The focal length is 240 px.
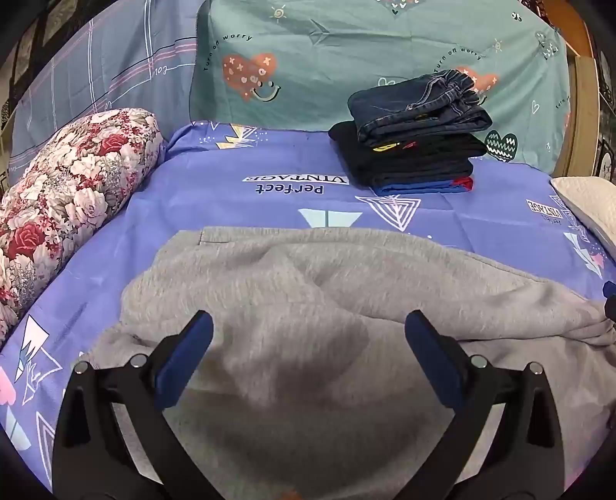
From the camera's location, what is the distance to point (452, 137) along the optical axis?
1.008ft

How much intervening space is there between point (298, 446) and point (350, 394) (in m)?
0.041

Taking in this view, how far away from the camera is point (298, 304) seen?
5.15 inches

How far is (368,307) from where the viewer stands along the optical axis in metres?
0.162

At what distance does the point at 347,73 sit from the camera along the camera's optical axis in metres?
0.445

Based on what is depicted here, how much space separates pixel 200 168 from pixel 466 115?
19.88 inches

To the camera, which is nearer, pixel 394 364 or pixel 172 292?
pixel 394 364

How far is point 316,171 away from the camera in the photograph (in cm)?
41.1

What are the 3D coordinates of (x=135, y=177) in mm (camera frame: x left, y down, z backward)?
(379, -149, -404)

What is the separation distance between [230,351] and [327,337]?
0.054 metres

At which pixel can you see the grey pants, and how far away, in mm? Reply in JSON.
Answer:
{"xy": [308, 307], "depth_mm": 129}

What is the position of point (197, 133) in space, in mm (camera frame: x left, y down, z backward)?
(276, -279, -497)

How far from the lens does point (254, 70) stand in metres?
0.450

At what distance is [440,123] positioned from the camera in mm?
294

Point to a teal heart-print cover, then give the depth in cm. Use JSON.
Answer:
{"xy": [385, 50], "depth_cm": 39.8}

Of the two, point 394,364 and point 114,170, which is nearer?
point 394,364

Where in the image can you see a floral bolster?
(65,200)

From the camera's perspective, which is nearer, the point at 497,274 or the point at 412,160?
the point at 497,274

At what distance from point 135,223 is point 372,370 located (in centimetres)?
38.9

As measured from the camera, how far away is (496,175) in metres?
0.426
